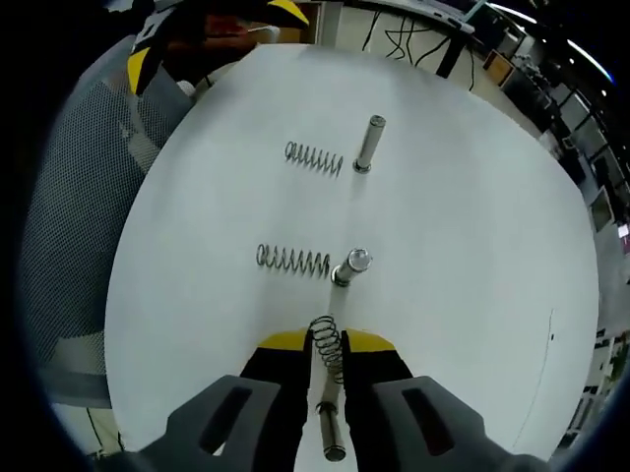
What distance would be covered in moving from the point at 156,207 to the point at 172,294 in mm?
91

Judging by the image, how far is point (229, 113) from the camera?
19.9 cm

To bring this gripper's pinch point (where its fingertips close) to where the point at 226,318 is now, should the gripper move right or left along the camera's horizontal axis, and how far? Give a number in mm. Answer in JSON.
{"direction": "left", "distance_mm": 75}

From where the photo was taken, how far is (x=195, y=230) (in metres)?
0.153

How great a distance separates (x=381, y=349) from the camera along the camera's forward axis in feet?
0.283

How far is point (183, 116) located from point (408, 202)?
30.6cm

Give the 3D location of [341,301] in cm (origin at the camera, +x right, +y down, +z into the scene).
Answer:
(1.3, 4.4, 14.5)

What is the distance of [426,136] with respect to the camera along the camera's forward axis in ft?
0.678

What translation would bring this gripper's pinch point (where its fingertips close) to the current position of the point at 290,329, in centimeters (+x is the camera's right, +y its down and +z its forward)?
(-2.7, 0.2, 1.1)

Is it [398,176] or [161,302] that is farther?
[398,176]

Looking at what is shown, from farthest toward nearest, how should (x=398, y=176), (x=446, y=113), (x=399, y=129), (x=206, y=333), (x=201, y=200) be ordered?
(x=446, y=113), (x=399, y=129), (x=398, y=176), (x=201, y=200), (x=206, y=333)

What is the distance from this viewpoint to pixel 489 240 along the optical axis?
171 millimetres

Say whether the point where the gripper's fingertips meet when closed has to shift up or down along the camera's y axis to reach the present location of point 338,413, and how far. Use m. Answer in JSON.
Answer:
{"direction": "down", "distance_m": 0.069}

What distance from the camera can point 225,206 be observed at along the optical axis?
16.2 cm

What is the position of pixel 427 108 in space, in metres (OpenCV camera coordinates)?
(0.150, -0.190, 0.229)

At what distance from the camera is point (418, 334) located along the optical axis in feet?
0.459

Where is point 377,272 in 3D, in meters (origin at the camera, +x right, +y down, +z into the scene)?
(0.041, 0.025, 0.153)

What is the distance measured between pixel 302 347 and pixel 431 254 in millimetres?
132

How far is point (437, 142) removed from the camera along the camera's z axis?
20.6 centimetres

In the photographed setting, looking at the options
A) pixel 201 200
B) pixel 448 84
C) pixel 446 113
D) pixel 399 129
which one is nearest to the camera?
pixel 201 200

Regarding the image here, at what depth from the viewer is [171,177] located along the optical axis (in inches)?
6.62

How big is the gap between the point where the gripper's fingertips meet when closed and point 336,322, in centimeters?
1.6

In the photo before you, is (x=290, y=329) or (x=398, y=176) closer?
(x=290, y=329)

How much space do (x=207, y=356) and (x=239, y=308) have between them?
50 millimetres

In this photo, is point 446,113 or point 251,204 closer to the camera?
point 251,204

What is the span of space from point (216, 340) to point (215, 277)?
4.9 cm

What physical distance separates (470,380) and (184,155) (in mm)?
370
